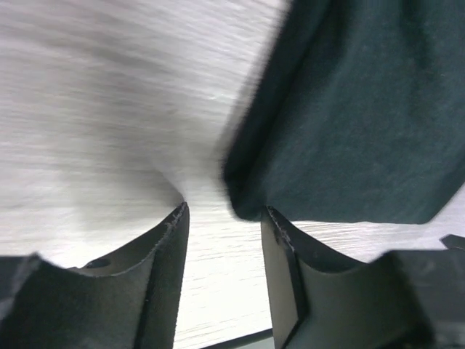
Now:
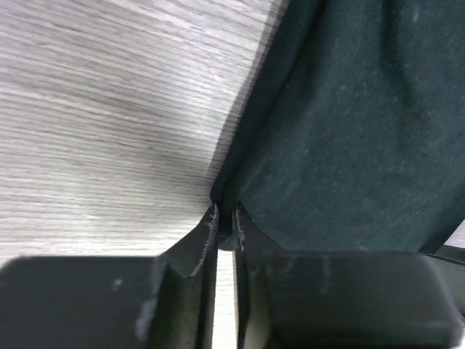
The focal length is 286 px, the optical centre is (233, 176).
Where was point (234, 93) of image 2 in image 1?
[254, 54]
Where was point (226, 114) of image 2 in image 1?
[245, 76]
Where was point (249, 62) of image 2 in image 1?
[270, 21]
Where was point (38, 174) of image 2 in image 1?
[56, 139]
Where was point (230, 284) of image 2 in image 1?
[242, 251]
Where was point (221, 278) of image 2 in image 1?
[233, 245]
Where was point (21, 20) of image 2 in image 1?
out of view
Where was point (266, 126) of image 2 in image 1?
[284, 90]
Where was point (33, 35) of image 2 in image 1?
out of view
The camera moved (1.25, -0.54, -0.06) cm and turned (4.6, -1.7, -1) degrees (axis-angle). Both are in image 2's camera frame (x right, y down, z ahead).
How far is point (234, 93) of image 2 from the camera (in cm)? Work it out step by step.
Same point in image 1: (254, 54)
Lens distortion: small
Corrected for the turn = (254, 54) rotated by (-4.6, 1.7, 1) degrees = (264, 80)
Parallax in x = 264 - 234 = 30 px
Pixels from centre = 264 - 233 = 31 px
Depth = (focal length × move right - pixels from centre × move ahead) / parallax = (286 × 1.25 - 31 × (-0.06)) / 30 = (357.5 - (-1.86)) / 30 = 359.36 / 30 = 12.0 cm
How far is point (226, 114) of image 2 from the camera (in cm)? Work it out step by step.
Same point in image 1: (245, 76)
Lens distortion: small
Corrected for the turn = (245, 76) rotated by (-4.6, 1.7, 1) degrees = (255, 101)
Parallax in x = 255 - 226 = 29 px
Pixels from centre = 255 - 233 = 22 px
Depth = (focal length × move right - pixels from centre × move ahead) / parallax = (286 × 1.25 - 22 × (-0.06)) / 29 = (357.5 - (-1.32)) / 29 = 358.82 / 29 = 12.4 cm
